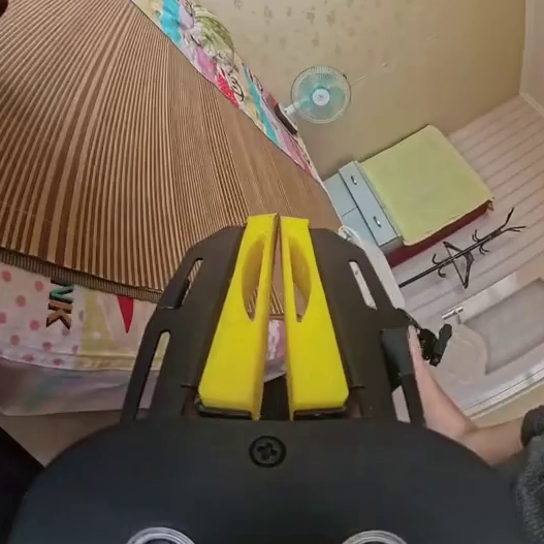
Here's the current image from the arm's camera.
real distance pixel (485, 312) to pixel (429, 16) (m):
2.96
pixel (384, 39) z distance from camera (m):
1.72
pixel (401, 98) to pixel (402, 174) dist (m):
0.80
